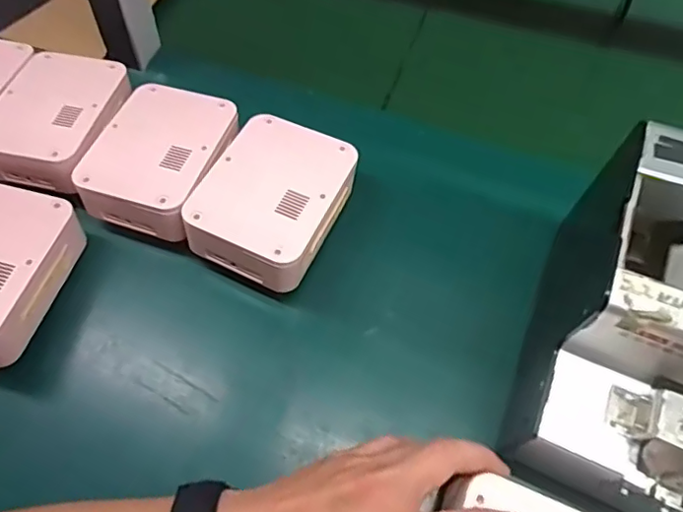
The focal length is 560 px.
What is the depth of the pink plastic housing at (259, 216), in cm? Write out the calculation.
Opposite edges: (305, 127), (227, 269)
True size ≈ 12.9 cm
Apparent size = √((305 - 227)² + (269 - 127)²) = 162 px
Depth = focal length · true size / apparent size = 560 · 12.9 / 162 = 44.6 cm
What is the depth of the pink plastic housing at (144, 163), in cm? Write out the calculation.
Opposite edges: (188, 90), (120, 227)
True size ≈ 12.9 cm
Apparent size = √((188 - 120)² + (227 - 90)²) = 153 px
Depth = focal length · true size / apparent size = 560 · 12.9 / 153 = 47.2 cm
